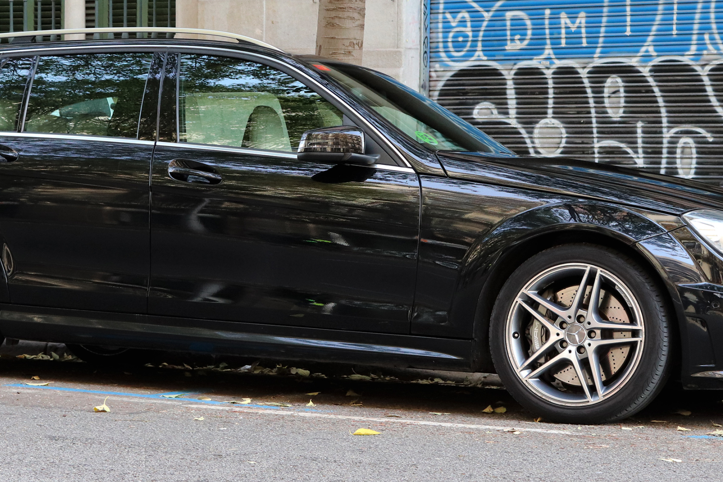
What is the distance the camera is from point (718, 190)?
20.4ft

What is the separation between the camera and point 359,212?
243 inches

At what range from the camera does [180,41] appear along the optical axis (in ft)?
22.8

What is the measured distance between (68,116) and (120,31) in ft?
1.95

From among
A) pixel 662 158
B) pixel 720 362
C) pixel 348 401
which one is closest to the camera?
pixel 720 362

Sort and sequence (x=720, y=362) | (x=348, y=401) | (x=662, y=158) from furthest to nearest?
1. (x=662, y=158)
2. (x=348, y=401)
3. (x=720, y=362)

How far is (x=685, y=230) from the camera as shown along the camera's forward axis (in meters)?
5.76

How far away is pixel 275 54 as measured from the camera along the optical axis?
6655mm

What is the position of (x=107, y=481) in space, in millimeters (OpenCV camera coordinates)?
(-889, 843, 4820)

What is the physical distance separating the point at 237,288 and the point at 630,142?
7492 millimetres

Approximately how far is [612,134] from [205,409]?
7697 millimetres

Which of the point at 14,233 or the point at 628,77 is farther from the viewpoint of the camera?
the point at 628,77

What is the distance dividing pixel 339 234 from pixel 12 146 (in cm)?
185

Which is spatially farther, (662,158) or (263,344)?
(662,158)

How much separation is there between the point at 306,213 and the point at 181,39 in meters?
1.38

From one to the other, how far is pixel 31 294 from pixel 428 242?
82.7 inches

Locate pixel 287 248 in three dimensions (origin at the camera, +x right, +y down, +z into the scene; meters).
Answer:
(-0.34, 0.03, 6.28)

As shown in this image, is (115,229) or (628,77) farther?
(628,77)

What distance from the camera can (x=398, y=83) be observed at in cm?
711

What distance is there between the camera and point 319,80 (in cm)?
651

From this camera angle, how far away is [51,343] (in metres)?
8.54

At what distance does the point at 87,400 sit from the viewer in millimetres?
6600

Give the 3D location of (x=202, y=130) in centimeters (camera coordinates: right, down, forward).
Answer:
(-76, -53, 659)
